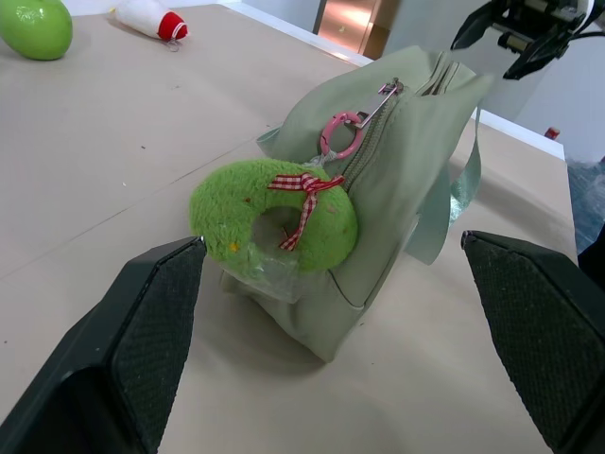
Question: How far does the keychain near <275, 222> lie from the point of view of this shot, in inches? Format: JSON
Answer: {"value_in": 6.9}

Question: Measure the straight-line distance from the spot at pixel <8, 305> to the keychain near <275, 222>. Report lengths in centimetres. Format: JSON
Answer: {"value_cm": 17.0}

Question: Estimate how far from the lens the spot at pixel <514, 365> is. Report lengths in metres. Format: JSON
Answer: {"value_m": 0.080}

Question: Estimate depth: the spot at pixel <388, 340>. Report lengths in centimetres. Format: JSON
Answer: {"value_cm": 26.3}

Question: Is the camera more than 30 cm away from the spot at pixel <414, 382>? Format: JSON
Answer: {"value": false}

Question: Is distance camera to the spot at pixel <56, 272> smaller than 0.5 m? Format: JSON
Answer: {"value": true}

